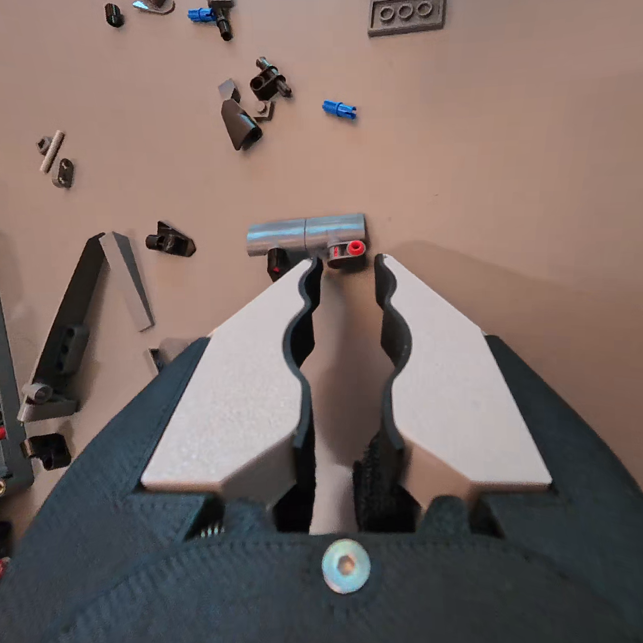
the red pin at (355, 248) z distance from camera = 6 in
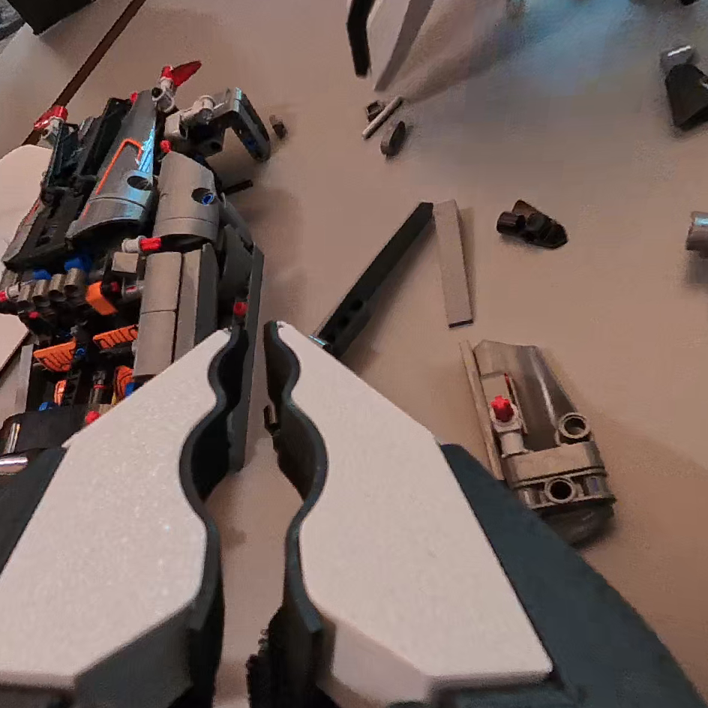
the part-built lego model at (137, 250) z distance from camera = 9 in
